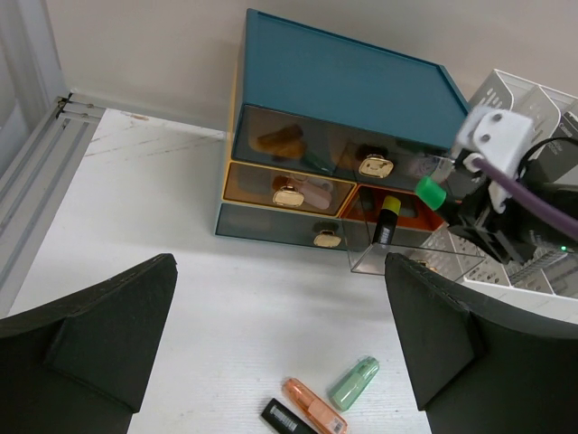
Taking depth into account, what's the distance between the spot at pixel <425, 120> and the spot at pixel <231, 178>? -> 251 millimetres
Give me the range from the camera to the spot at pixel <143, 210>. -> 510 millimetres
How far away from the viewer does the spot at pixel <231, 178> sit? -> 428 millimetres
What is the true 3D distance from the spot at pixel <389, 335> to the spot at pixel <325, 279>? -> 120 millimetres
distance camera the spot at pixel <108, 127> -> 590 millimetres
does the spot at pixel <325, 279> exceed 300 millimetres in distance from the camera
Yes or no? -> yes
